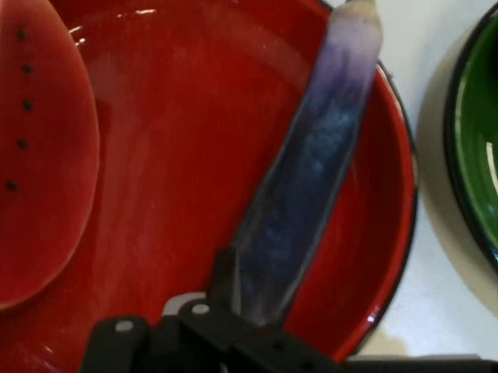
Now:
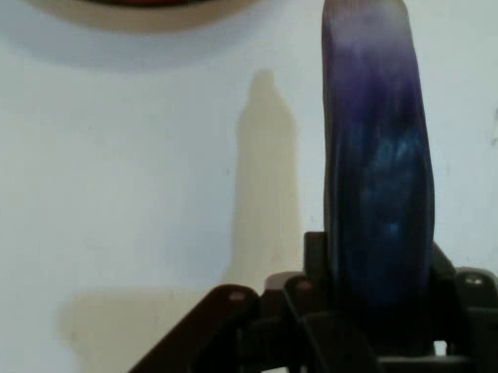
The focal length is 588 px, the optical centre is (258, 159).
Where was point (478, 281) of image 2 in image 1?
on the gripper
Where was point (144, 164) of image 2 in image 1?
out of view
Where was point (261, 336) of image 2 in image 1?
moved
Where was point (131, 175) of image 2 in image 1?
out of view
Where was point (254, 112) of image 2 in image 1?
out of view
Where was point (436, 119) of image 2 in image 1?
out of view
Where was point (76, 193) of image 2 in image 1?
out of view
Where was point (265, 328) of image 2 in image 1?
moved
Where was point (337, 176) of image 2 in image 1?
moved
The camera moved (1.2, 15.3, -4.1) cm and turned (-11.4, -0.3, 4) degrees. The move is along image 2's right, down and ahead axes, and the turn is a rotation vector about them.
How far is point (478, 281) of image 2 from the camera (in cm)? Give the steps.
In image 1: it moves with the camera, so can't triangulate
Estimated depth ≈ 13.8 cm
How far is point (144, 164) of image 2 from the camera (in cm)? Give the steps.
In image 1: out of view, so can't triangulate
Estimated depth ≈ 33.1 cm
